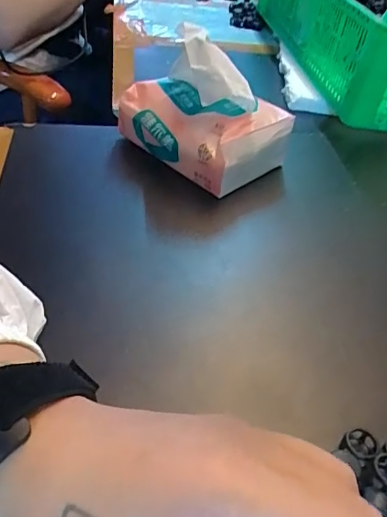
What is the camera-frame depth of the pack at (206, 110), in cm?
41.2
